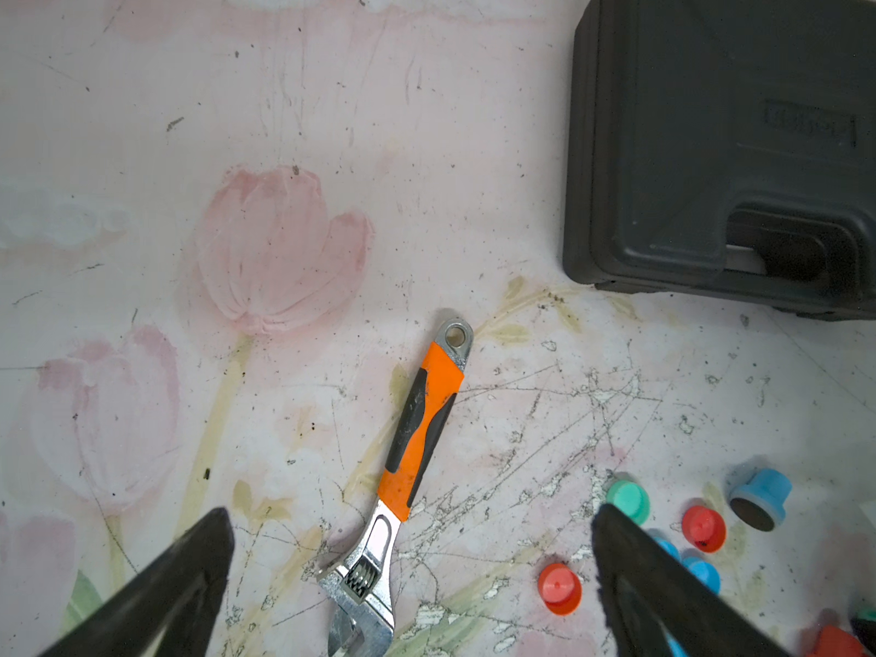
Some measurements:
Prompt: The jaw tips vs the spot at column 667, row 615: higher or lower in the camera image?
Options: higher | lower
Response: higher

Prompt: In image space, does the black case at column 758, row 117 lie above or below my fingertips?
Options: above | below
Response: above

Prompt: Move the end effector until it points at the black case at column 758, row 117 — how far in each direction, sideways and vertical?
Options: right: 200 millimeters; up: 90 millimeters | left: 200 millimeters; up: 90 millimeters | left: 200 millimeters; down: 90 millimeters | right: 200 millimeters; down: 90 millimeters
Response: right: 200 millimeters; up: 90 millimeters

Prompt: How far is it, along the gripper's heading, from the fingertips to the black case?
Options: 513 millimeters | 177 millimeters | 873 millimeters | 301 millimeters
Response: 177 millimeters

